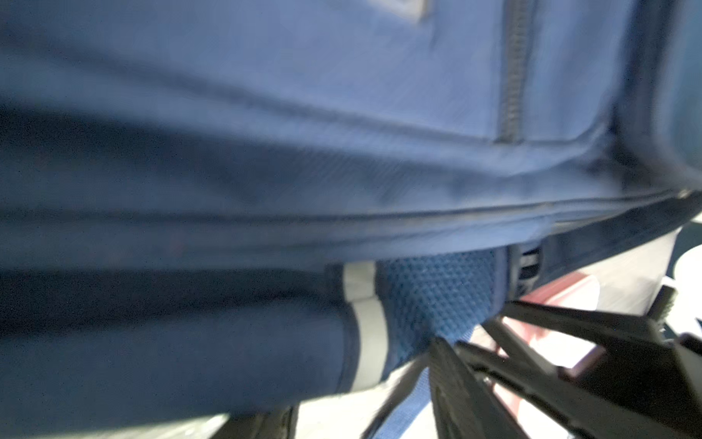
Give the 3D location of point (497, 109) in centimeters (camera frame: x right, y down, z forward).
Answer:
(3.6, -2.6, 6.2)

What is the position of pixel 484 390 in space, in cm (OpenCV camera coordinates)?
(3.6, 4.2, 6.9)

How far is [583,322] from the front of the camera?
4.80 inches

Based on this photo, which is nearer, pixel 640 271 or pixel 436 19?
pixel 436 19

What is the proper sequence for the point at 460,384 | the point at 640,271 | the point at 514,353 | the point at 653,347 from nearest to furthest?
the point at 460,384, the point at 653,347, the point at 514,353, the point at 640,271

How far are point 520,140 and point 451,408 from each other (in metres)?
0.071

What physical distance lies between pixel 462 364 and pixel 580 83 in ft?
0.272

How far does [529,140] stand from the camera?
6.8 centimetres

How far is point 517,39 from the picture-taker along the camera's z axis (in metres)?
0.058

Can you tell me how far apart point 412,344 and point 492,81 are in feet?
0.246

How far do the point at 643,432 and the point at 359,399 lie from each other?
0.365 feet

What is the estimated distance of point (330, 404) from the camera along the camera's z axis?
0.438 ft

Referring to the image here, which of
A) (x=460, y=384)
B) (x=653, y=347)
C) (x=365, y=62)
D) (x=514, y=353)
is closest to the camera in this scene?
(x=365, y=62)

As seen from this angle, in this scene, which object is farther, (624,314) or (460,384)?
(624,314)

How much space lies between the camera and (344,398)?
13.7cm

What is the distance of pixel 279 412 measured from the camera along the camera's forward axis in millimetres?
73

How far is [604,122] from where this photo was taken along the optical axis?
0.259 ft

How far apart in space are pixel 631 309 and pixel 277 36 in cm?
59.4

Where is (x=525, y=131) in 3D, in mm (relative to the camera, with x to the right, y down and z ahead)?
(47, -22, 66)

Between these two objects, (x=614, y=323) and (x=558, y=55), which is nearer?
(x=558, y=55)

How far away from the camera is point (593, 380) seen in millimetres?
127

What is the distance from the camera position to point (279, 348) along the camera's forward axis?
0.216ft

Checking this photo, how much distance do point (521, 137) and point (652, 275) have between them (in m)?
0.586
